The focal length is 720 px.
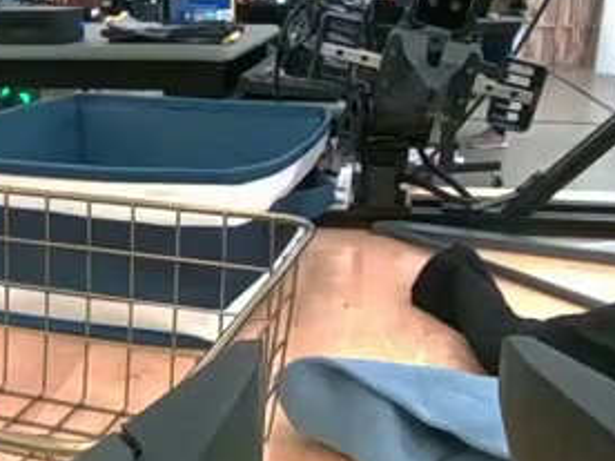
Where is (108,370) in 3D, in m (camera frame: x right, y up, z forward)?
(-0.132, -0.093, 0.476)

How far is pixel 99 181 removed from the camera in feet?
1.482

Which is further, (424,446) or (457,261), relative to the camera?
(457,261)

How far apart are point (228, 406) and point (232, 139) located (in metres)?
0.636

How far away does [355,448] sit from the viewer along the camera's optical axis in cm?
37.1

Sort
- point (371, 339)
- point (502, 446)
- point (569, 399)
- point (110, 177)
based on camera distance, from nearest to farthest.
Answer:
point (569, 399) < point (502, 446) < point (110, 177) < point (371, 339)

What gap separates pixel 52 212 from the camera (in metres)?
0.469

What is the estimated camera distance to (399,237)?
72.5cm

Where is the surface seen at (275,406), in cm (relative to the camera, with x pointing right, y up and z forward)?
(-2.0, -10.6, 43.5)

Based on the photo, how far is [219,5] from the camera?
4.048 ft

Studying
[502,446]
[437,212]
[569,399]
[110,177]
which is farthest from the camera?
[437,212]

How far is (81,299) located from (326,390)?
21.5 centimetres

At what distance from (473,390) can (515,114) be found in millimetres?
277

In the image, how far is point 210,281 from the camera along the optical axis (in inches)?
18.84

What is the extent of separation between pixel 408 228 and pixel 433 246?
0.137 ft

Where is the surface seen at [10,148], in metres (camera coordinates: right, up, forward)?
(-0.263, 0.073, 0.637)

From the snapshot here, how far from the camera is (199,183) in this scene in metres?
0.443

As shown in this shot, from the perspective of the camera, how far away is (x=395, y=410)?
1.208 ft

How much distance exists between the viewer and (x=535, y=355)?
3.83 inches

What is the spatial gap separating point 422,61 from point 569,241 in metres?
0.293

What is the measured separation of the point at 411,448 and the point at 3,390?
25.9cm

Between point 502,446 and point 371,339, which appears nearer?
point 502,446
